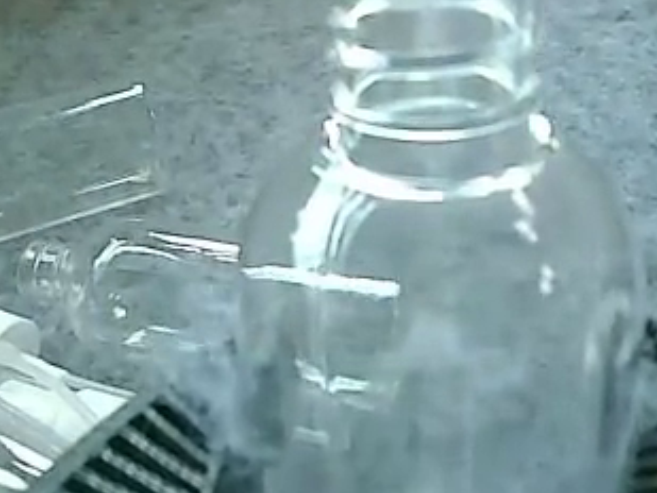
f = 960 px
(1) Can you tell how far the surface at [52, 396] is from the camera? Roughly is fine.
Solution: The camera is 26 centimetres from the surface at [52, 396].
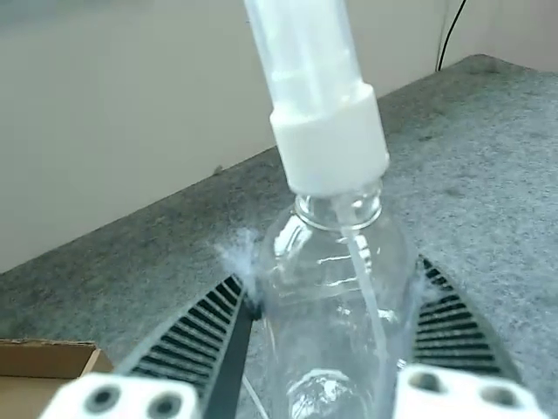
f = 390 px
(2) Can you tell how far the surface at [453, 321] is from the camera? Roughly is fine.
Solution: The camera is 9 centimetres from the surface at [453, 321].
